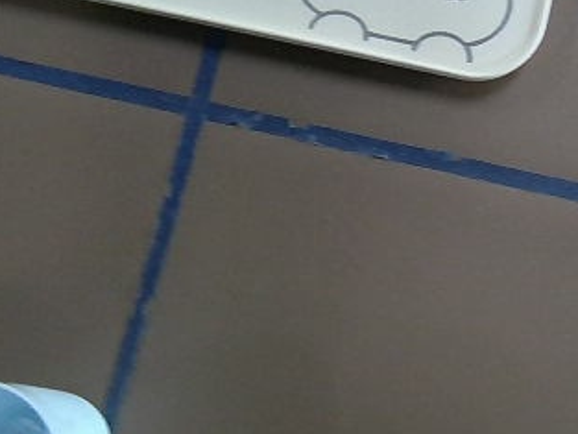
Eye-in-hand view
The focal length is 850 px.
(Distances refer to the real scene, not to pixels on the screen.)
Say how far the point at (x=213, y=15) is from the point at (x=111, y=109). -> 7.1 centimetres
Give me the range from the camera to the point at (x=48, y=52). -> 46.3 centimetres
What's the camera depth reading for the point at (x=216, y=338)? -> 43.1 centimetres
Find the distance between the point at (x=111, y=109) and the camera. -> 45.4 centimetres
What is the true 3D distance from the point at (x=216, y=338) to the point at (x=237, y=26)? -> 15.7 centimetres
How far from the camera would you say the point at (x=237, y=26) is? -> 43.8 centimetres
